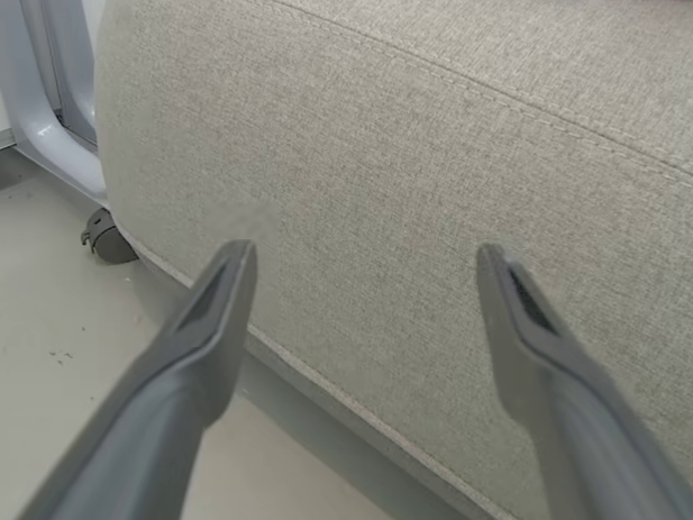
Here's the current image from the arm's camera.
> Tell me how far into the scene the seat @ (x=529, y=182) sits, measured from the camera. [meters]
0.223 meters
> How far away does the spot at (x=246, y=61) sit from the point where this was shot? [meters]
0.285 meters
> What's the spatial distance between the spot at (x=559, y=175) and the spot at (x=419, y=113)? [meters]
0.066 meters
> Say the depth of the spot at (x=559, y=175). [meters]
0.218 meters
